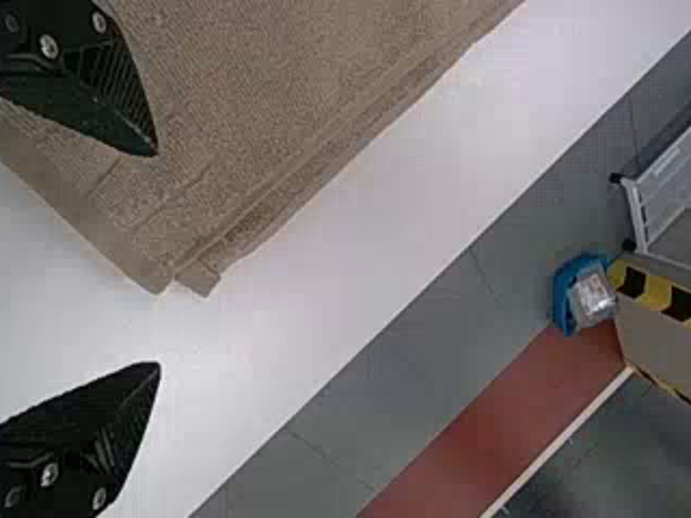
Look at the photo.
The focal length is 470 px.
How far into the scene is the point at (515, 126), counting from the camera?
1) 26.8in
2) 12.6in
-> 2)
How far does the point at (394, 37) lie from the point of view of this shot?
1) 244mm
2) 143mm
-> 1)
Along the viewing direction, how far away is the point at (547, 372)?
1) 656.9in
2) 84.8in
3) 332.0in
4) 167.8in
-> 2)
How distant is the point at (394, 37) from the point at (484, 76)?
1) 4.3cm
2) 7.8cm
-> 2)
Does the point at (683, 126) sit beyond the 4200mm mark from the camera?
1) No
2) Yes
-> 1)
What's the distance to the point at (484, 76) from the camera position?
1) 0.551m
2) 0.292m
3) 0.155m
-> 2)
